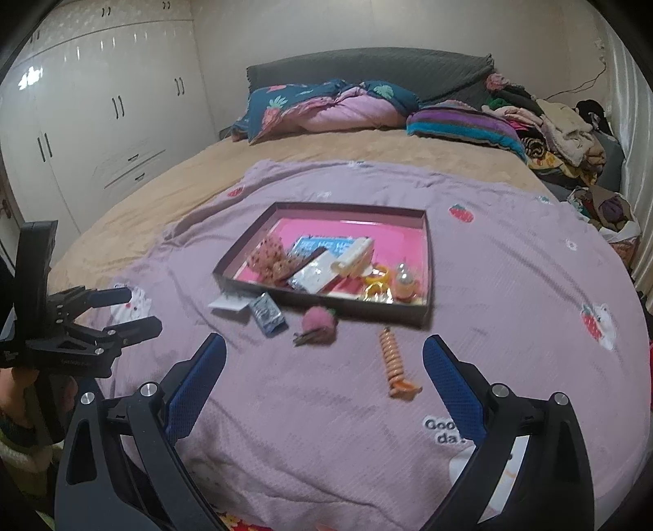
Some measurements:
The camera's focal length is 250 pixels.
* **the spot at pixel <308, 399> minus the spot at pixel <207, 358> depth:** 0.142 m
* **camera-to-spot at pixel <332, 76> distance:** 1.619 m
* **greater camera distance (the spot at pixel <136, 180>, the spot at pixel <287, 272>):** the spot at pixel <136, 180>
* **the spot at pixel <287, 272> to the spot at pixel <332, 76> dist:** 2.031 m
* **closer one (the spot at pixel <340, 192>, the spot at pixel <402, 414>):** the spot at pixel <402, 414>
